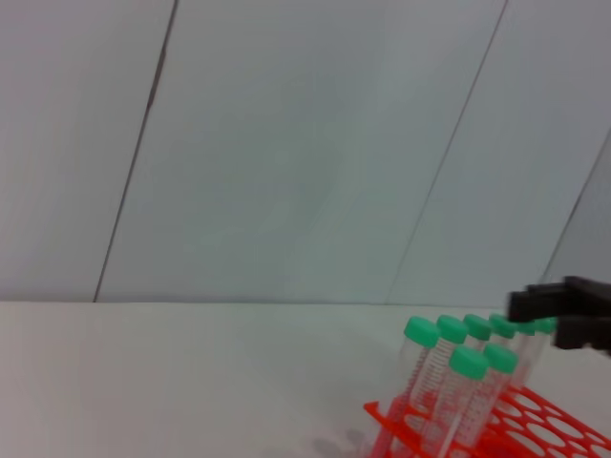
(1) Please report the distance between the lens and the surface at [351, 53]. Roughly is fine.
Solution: Roughly 59 cm from the viewpoint.
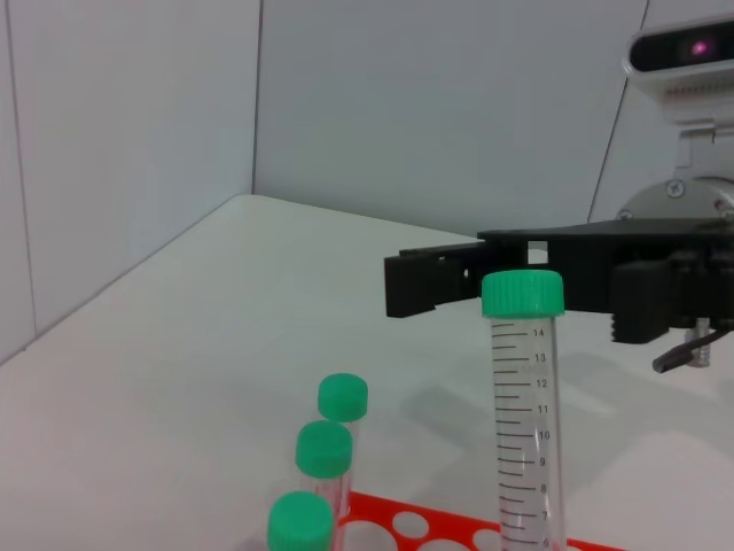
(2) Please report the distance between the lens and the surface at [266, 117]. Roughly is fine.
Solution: Roughly 79 cm from the viewpoint.
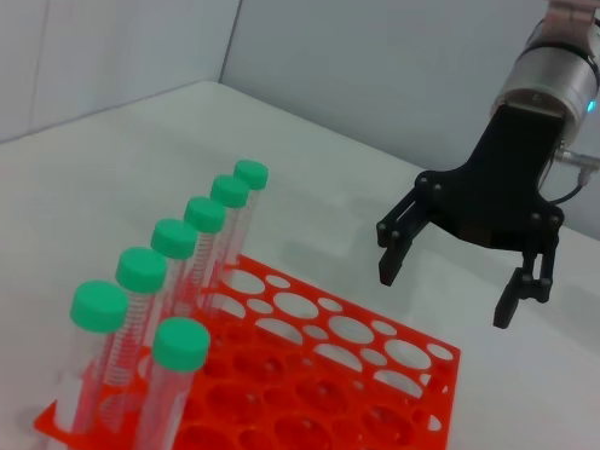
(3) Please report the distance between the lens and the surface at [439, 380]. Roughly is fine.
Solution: Roughly 43 cm from the viewpoint.
